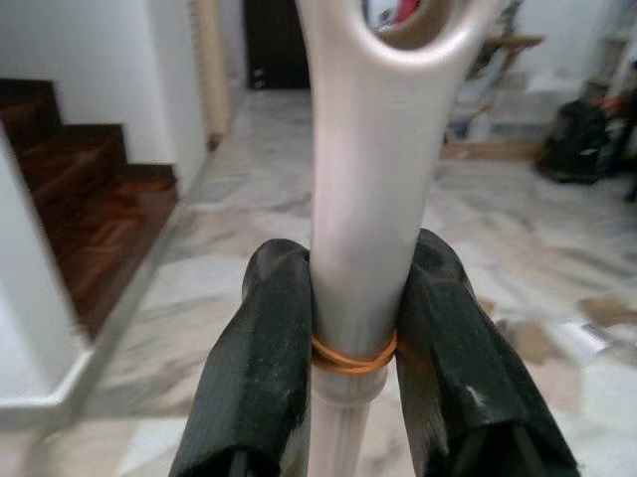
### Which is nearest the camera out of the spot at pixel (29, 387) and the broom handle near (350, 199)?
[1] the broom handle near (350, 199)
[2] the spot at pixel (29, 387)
1

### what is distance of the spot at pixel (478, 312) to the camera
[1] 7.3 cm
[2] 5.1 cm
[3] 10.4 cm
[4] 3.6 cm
1

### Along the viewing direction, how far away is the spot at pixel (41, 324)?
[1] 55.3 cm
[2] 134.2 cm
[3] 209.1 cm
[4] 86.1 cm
4

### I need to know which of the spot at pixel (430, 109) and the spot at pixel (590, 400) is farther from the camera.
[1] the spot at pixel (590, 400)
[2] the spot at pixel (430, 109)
1

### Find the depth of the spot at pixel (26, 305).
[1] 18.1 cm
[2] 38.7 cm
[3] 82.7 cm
3

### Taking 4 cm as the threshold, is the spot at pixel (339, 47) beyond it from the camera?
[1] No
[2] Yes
2

